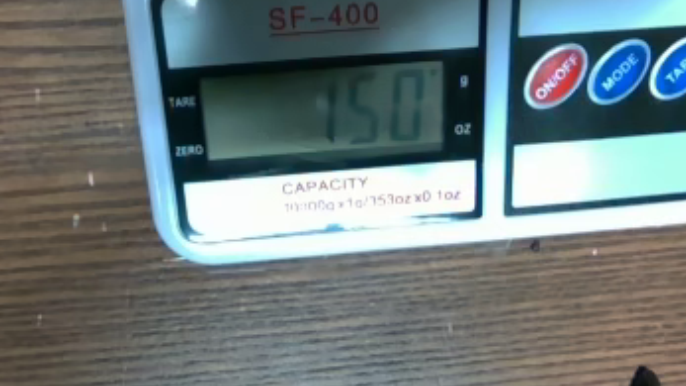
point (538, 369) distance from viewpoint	17.7 centimetres
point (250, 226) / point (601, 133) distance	8.2 centimetres
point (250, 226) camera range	14.5 centimetres
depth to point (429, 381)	17.4 centimetres
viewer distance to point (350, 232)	14.8 centimetres
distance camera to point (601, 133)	14.7 centimetres
